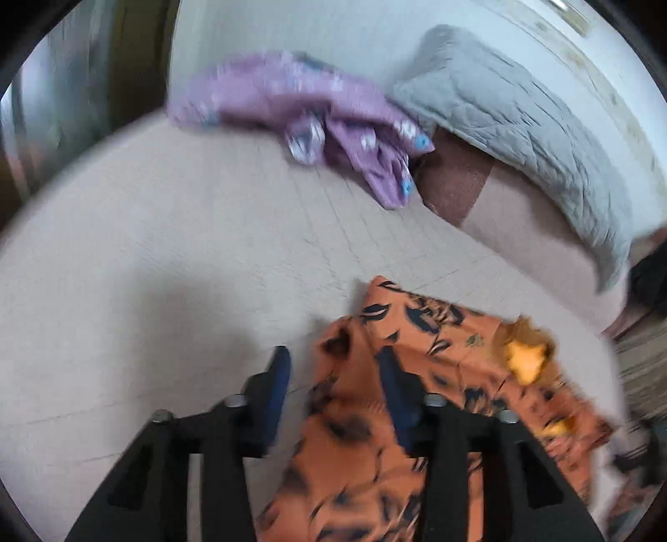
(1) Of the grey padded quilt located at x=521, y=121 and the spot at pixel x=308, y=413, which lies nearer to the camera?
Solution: The spot at pixel x=308, y=413
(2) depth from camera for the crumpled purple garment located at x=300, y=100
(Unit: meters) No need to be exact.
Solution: 0.28 m
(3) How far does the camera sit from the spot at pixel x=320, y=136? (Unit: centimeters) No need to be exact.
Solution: 31 cm
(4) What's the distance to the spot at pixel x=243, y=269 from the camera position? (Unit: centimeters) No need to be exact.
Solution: 23 cm
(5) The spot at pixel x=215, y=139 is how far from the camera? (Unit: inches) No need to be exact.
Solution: 14 in
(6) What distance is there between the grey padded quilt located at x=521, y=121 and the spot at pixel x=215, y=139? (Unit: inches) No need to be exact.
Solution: 20 in
